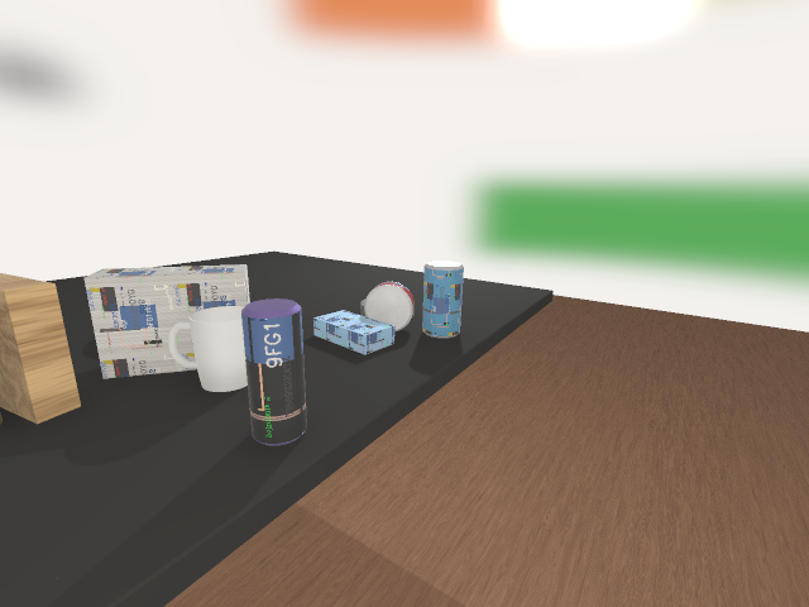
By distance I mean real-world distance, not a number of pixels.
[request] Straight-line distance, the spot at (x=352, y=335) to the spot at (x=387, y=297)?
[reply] Approximately 4.1 in
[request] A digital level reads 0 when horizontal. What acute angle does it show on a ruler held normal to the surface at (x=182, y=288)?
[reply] Approximately 0°
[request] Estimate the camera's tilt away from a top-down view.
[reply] Approximately 75°
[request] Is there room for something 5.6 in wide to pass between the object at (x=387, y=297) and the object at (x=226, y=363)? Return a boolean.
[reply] True
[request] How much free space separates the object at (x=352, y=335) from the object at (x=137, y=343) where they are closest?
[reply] Approximately 4.0 in
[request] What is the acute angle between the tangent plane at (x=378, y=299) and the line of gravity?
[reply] Approximately 1°
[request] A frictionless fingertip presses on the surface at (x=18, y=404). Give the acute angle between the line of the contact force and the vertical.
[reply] Approximately 90°
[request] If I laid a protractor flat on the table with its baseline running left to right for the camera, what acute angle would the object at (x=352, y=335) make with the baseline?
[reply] Approximately 41°
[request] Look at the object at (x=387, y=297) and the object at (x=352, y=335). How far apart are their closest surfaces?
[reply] Approximately 0.4 in
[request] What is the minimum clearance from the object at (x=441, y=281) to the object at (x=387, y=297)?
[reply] Approximately 0.6 in
